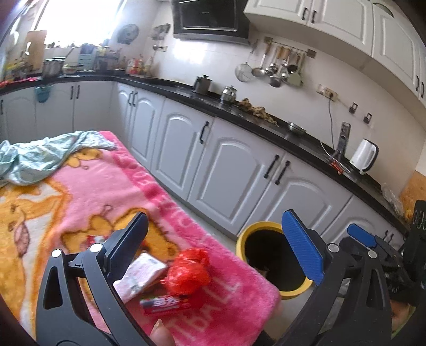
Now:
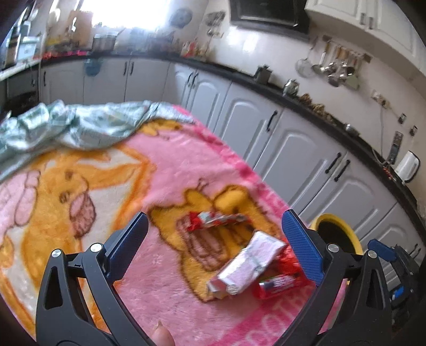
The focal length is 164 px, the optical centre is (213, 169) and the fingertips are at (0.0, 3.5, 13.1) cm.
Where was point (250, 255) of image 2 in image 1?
[130, 275]
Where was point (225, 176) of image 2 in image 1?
[130, 199]
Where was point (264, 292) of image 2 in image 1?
[143, 310]
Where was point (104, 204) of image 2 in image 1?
[34, 231]
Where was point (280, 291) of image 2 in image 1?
[163, 311]
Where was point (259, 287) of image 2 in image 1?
[139, 304]
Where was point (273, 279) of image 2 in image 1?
[155, 299]
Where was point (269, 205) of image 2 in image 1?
[172, 225]
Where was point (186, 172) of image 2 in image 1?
[95, 199]
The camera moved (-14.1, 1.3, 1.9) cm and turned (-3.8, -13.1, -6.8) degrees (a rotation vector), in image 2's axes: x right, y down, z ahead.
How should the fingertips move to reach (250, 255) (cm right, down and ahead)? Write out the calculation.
In image 1: (130, 275)
Lens distortion: too large to triangulate
Depth by eye ~ 19.0 cm
Right of the camera ~ 5.0 cm
Down from the camera ~ 11.3 cm
From the fingertips = (right, down, depth) - fingertips = (5.0, 11.3, 19.0) - (0.0, 3.5, 13.1) = (5.0, 7.8, 5.9) cm
If I closed now, would that point be between the fingertips? no
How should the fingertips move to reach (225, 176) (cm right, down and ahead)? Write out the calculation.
In image 1: (130, 199)
Lens distortion: too large to triangulate
Depth by eye ~ 35.7 cm
Right of the camera ~ 2.8 cm
Down from the camera ~ 1.5 cm
From the fingertips = (right, down, depth) - fingertips = (2.8, 1.5, 35.7) - (0.0, 3.5, 13.1) = (2.8, -2.0, 22.6) cm
If I closed now, would that point be between the fingertips? no
